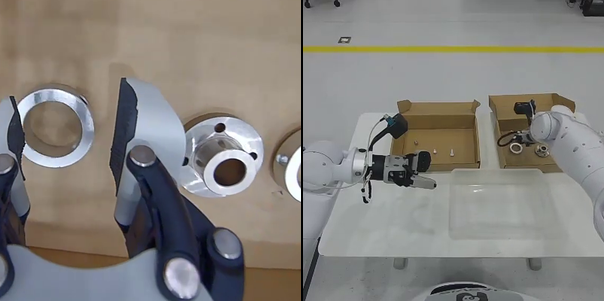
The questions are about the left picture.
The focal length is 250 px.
- Please tell me the depth of the flanged metal hub at <223, 161> as seen from the camera. (Unit: cm)
- 16.1 centimeters
- Distance of point <111, 104> relative to the flanged metal hub at <223, 161> in cm?
- 7.3 centimeters
- Depth check: is point <189, 233> in front of point <179, 43> from the camera's point of view?
- yes
- What is the depth value of point <278, 211> in cm?
- 20.9 centimeters
